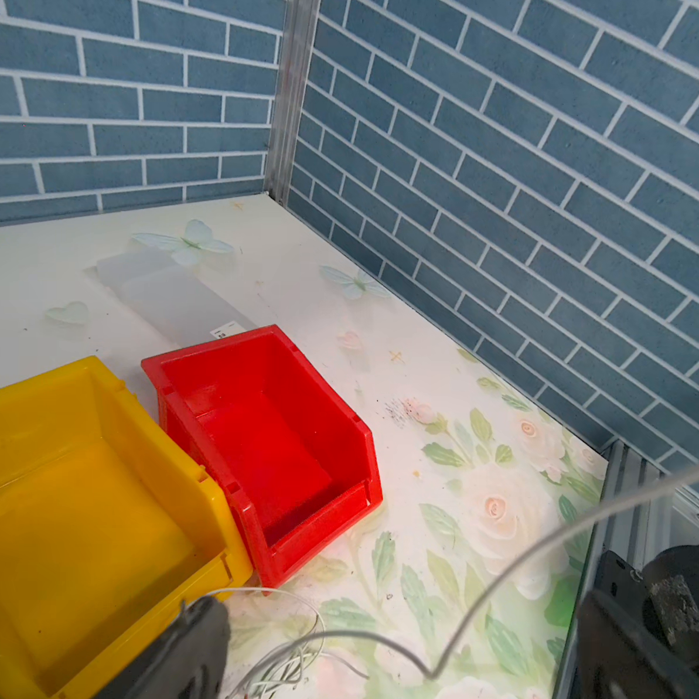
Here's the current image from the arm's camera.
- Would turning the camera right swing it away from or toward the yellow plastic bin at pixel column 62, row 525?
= away from
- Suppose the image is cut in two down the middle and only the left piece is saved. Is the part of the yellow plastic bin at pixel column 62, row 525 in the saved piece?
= yes
